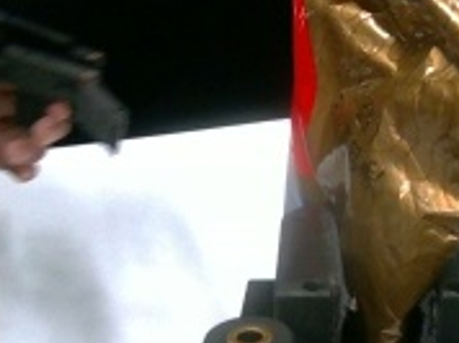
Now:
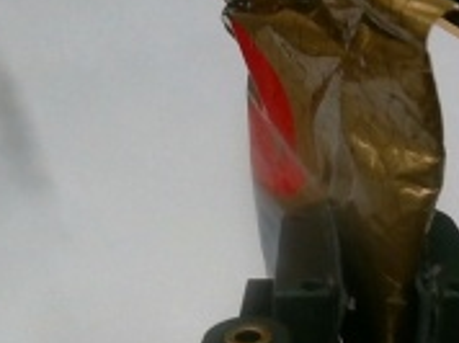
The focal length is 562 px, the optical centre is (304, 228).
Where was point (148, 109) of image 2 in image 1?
hidden
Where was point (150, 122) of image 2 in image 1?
hidden
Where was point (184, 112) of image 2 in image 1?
hidden
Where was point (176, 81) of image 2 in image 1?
hidden
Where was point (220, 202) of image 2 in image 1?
out of view
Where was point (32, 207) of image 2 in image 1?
out of view
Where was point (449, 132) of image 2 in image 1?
out of view
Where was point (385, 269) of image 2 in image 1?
on the gripper
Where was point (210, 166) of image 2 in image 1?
out of view
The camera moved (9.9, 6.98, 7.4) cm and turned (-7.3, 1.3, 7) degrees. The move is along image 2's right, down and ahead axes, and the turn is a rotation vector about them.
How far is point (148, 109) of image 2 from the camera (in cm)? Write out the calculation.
Match in image 1: hidden, so can't triangulate
Depth by eye ~ 39.7 cm
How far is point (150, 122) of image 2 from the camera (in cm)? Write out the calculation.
Match in image 1: hidden, so can't triangulate
Depth by eye ~ 38.5 cm
